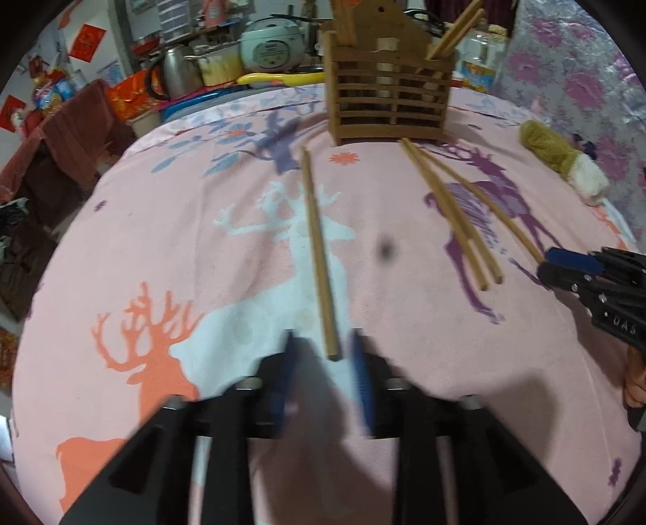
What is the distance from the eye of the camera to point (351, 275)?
0.497ft

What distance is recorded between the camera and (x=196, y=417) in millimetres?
66

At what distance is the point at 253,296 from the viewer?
0.144 metres

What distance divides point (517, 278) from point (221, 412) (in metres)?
0.199

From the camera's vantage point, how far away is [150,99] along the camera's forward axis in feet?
1.902

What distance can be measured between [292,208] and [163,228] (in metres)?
0.119

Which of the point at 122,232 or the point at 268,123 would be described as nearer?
the point at 122,232

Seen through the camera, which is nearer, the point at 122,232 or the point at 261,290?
the point at 261,290

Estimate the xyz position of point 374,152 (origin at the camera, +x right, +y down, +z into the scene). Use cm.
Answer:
(5.4, -13.3, 24.2)

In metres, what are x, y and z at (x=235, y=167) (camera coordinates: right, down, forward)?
(-0.091, -0.111, 0.229)

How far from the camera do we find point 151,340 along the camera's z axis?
0.126 metres

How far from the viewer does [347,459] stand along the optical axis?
0.301 ft

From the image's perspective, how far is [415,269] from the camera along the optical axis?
0.501ft

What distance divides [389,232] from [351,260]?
0.038m

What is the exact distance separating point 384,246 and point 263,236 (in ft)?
0.279

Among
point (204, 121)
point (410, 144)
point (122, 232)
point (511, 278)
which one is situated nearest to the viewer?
point (511, 278)

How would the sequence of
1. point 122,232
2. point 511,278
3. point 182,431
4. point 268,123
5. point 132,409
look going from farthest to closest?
1. point 268,123
2. point 122,232
3. point 511,278
4. point 132,409
5. point 182,431

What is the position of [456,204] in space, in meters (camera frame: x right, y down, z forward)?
(0.115, -0.061, 0.188)

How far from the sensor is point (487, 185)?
8.24 inches

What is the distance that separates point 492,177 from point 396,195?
141mm

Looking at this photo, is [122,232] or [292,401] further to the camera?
[122,232]

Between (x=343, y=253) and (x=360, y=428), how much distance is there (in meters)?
0.106

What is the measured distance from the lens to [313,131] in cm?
27.7
